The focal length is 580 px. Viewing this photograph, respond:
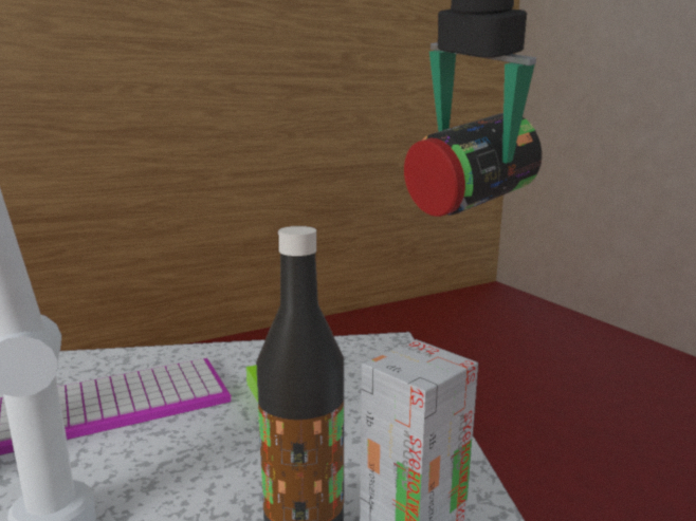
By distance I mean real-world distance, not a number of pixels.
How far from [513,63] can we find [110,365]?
72.8cm

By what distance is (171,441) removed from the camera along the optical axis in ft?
2.328

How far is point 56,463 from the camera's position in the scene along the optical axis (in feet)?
1.741

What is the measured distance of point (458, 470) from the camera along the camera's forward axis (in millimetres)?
509

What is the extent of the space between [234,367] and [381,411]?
46.6 cm

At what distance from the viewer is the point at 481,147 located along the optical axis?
590mm

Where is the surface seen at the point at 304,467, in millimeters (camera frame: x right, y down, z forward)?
(-37, 176, 489)

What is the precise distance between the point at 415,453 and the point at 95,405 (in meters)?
0.483

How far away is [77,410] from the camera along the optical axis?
74.7 cm

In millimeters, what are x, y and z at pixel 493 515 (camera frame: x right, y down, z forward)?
(148, 259, 579)

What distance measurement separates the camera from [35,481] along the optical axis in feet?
1.721

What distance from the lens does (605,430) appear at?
234.2 centimetres

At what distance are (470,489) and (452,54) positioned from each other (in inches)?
18.43

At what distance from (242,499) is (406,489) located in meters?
0.210

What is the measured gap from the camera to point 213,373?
2.796 feet

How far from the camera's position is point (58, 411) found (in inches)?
20.83

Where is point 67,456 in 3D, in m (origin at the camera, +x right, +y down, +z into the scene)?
(-0.261, 0.183, 0.545)

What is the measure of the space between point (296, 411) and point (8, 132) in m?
2.604
